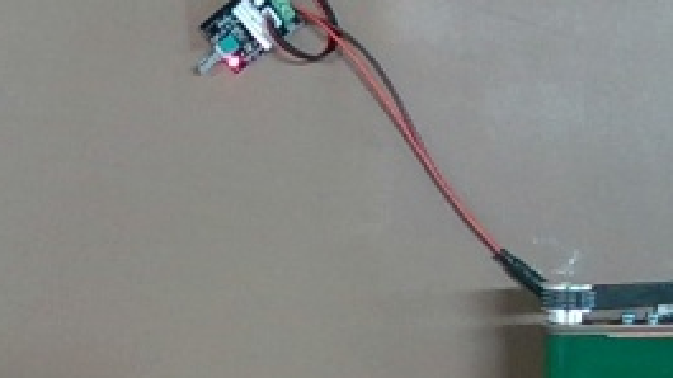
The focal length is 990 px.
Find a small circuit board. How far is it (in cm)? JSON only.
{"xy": [247, 29], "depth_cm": 56.9}
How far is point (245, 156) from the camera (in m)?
0.588
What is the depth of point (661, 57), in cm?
58.2
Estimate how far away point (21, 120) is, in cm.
58.4
